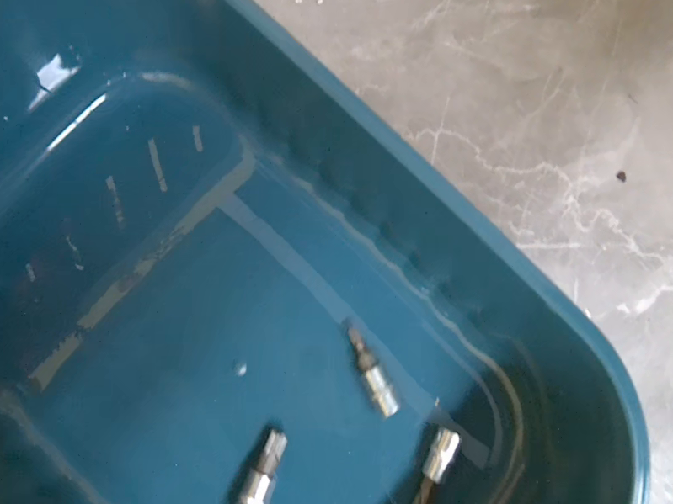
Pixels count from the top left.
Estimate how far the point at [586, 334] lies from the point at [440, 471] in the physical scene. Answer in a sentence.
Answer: They're about 80 mm apart.
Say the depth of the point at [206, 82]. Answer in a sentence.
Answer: The depth is 231 mm.
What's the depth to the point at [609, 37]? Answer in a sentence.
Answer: I'd estimate 255 mm.
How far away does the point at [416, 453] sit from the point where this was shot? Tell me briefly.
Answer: Roughly 213 mm.
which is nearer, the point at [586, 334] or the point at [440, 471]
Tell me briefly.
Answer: Closer: the point at [586, 334]
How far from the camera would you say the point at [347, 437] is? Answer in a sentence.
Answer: The depth is 214 mm.
